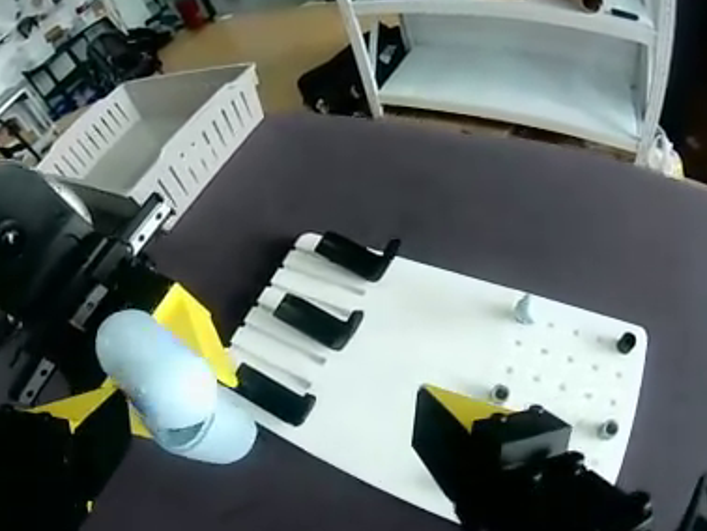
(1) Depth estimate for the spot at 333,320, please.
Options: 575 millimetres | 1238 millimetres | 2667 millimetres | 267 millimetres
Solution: 267 millimetres
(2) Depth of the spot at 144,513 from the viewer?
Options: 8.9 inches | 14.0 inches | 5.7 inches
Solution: 8.9 inches
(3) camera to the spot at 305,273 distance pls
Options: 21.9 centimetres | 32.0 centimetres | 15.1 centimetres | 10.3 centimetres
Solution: 32.0 centimetres
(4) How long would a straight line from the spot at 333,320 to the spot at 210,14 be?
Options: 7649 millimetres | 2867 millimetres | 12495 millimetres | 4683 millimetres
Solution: 4683 millimetres
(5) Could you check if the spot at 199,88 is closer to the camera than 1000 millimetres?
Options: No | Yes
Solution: Yes
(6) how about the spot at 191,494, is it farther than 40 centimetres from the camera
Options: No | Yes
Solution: No
